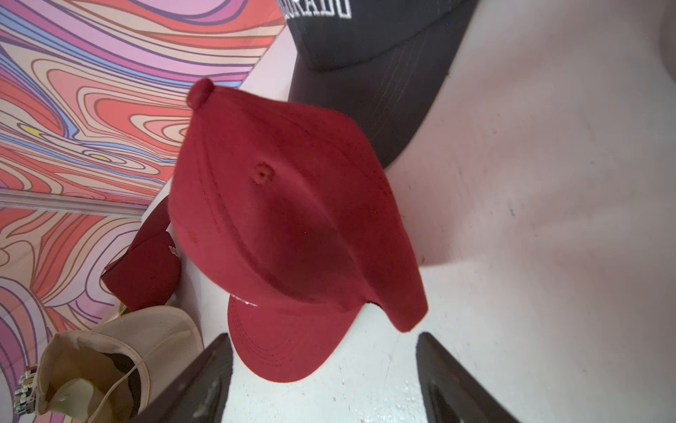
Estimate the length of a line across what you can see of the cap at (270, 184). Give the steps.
Physical size ≈ 17.2 cm
Edges: (227, 87), (340, 339)
Size in the image = √((340 - 227)² + (339 - 87)²) = 276 px
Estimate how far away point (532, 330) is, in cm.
11.1
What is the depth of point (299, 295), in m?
0.117
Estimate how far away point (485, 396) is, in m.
0.063
